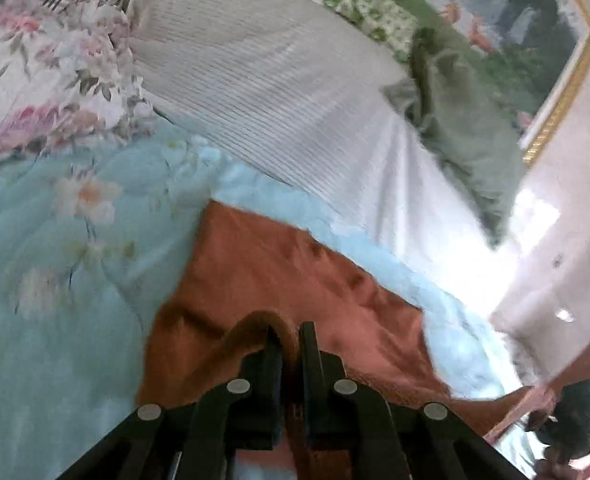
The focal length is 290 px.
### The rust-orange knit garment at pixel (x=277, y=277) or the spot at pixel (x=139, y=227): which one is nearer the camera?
The spot at pixel (x=139, y=227).

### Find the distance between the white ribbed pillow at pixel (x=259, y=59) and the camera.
Approximately 17.8 in.

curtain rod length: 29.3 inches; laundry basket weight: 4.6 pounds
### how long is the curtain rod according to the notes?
the curtain rod is listed as 29.3 inches long.

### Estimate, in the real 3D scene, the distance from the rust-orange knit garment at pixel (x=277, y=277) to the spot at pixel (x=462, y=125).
Approximately 21.2 in.

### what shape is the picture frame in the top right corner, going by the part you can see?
rectangular, with straight edges

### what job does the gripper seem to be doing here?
folding or handling cloth on a bed

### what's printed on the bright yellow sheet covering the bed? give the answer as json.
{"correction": "the sheet is light blue, not yellow", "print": "flowers"}

